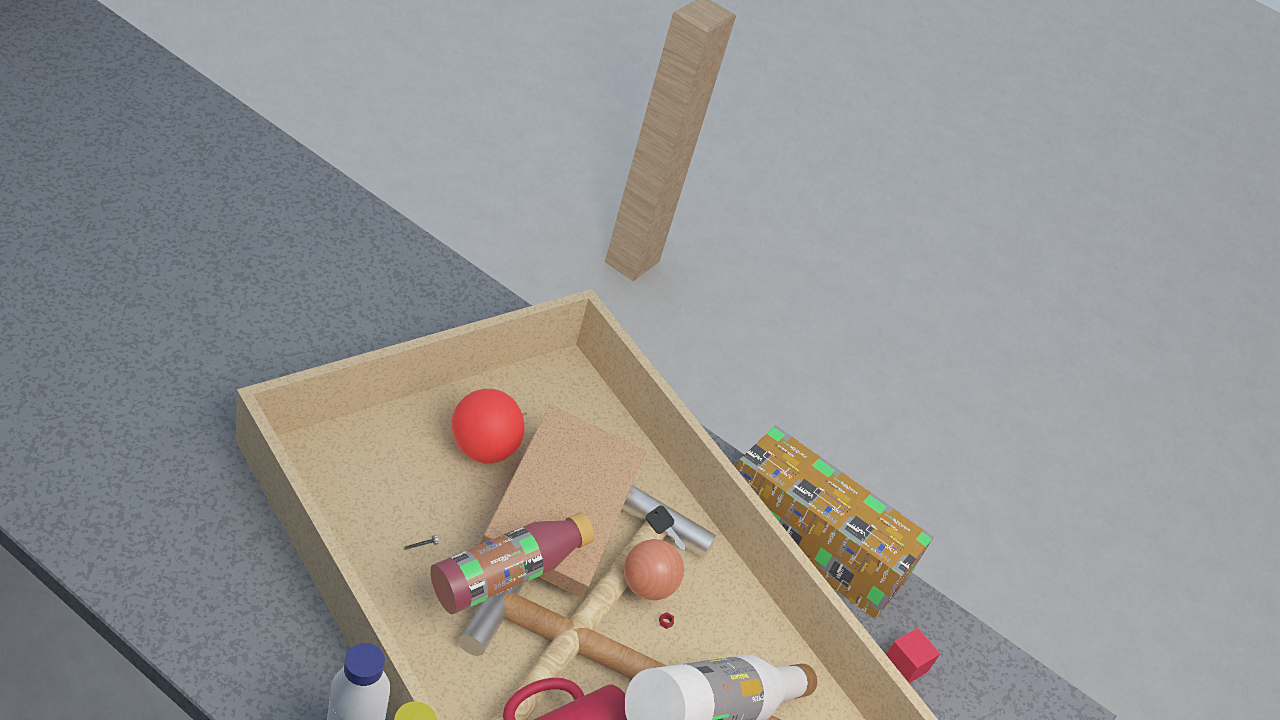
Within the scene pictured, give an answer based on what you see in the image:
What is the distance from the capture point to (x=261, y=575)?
1.224 m

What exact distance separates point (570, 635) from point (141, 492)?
42.0cm

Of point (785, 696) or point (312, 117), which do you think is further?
point (312, 117)

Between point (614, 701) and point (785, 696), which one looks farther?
point (785, 696)

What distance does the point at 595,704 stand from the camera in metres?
1.125

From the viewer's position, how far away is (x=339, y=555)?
1.168m

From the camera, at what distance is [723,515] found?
1.362 metres

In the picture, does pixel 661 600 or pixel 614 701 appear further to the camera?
pixel 661 600

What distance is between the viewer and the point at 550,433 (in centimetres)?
132.6

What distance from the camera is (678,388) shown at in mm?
2855

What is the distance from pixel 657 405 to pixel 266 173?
1.863ft

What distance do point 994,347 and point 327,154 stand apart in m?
1.618

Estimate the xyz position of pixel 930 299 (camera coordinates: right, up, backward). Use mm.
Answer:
(698, 145, -3257)

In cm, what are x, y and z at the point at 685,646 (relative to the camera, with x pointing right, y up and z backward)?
(4.3, -26.8, -126.9)

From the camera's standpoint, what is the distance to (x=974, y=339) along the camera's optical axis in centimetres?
318.9

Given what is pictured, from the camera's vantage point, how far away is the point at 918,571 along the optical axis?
265.1cm

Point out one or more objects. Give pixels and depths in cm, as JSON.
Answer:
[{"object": "key", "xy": [664, 524], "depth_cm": 132.7}, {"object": "block", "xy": [913, 655], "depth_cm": 128.3}]

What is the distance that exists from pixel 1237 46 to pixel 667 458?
3928 mm
